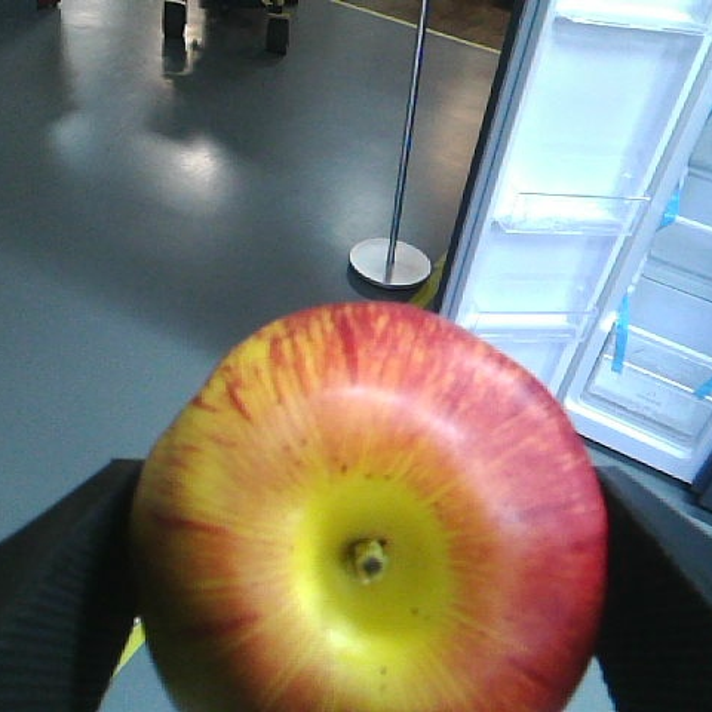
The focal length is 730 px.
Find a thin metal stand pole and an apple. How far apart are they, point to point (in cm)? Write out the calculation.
Thin metal stand pole: pixel (395, 226), depth ≈ 231.8 cm
Apple: pixel (368, 533), depth ≈ 9.6 cm
Gap in the image plane ≈ 37.3 cm
Depth gap = 231.8 - 9.6 = 222.2 cm
Total distance = √(gap in the image plane² + depth gap²) = √(37.3² + 222.2²) = 225.3 cm
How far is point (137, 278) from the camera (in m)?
2.20
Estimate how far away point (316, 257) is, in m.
2.43
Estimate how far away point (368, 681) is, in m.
0.09
